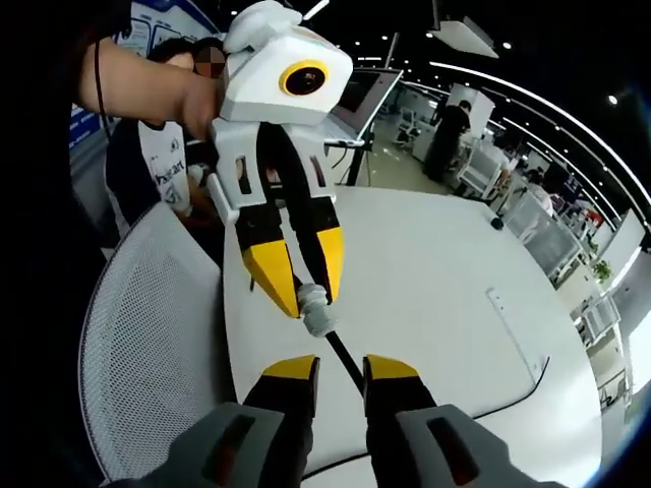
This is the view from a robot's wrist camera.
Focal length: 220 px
<question>Checking: how far is the spot at x=351, y=282 from my camera right now? A rough figure will do. Write numbers in words.</question>
<answer>thirty-nine centimetres</answer>
<question>Find the gland and give the pixel.</question>
<answer>x=316, y=310</answer>
<question>Estimate how far from the lens the spot at x=277, y=92 is. A rough figure will do. Write numbers in words.</question>
<answer>ten centimetres</answer>
